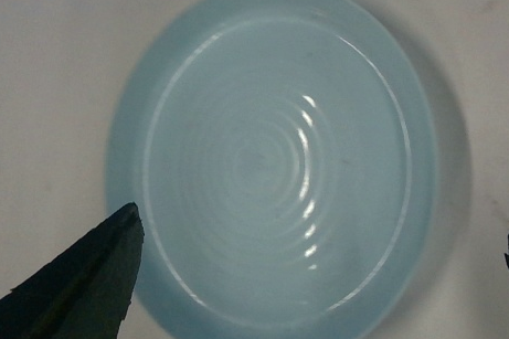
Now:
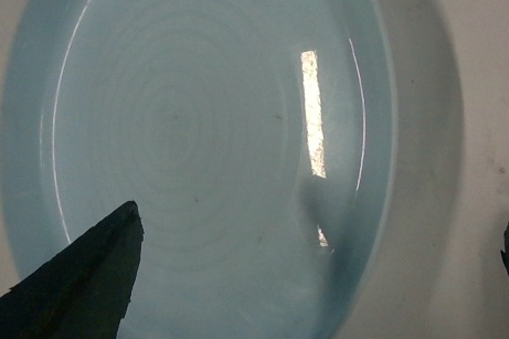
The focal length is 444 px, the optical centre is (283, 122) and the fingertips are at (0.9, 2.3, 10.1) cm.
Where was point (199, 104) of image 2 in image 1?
[280, 147]
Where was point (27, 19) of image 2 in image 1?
[132, 74]
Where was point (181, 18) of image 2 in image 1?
[267, 85]
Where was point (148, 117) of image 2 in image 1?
[236, 154]
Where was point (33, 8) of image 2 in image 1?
[139, 66]
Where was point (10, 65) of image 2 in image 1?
[114, 108]
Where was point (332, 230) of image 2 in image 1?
[384, 237]
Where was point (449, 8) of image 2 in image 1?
[463, 99]
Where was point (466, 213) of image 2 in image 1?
[472, 227]
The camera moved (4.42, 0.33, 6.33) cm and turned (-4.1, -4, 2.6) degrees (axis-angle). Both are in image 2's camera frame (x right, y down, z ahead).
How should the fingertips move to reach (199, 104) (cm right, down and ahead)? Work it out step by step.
Same point in image 1: (280, 147)
Lens distortion: small
Without the rotation = (280, 147) rotated by (4.1, 4, -2.6) degrees = (311, 115)
Disparity in x = 311 - 199 = 112 px
Pixels from centre = 311 - 283 = 28 px
Depth = (focal length · move right - pixels from centre · move ahead) / disparity = (444 · 4.42 - 28 · 6.33) / 112 = (1962.48 - 177.24) / 112 = 1785.24 / 112 = 15.9 cm
Right of the camera = (x - centre x) · depth / focal length = (199 - 283) · 15.9 / 444 = -3.0 cm
Down from the camera = (y - centre y) · depth / focal length = (104 - 122) · 15.9 / 444 = -0.6 cm
Offset = (right, down, depth) - fingertips = (-3.0, -0.6, 15.9) - (0.9, 2.3, 10.1) = (-3.9, -2.9, 5.8) cm
If I closed now, would that point be between the fingertips? no
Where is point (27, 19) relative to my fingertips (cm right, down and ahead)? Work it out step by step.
Same point in image 1: (132, 74)
Lens distortion: small
Without the rotation = (132, 74) rotated by (4.1, 4, -2.6) degrees = (162, 49)
Disparity in x = 162 - 27 = 135 px
Pixels from centre = 162 - 283 = -121 px
Depth = (focal length · move right - pixels from centre · move ahead) / disparity = (444 · 4.42 - (-121) · 6.33) / 135 = (1962.48 - (-765.93)) / 135 = 2728.41 / 135 = 20.2 cm
Right of the camera ≈ -11.8 cm
Down from the camera ≈ -4.7 cm
Offset = (right, down, depth) - fingertips = (-11.8, -4.7, 20.2) - (0.9, 2.3, 10.1) = (-12.7, -7.0, 10.1) cm
If I closed now, would that point be between the fingertips? no
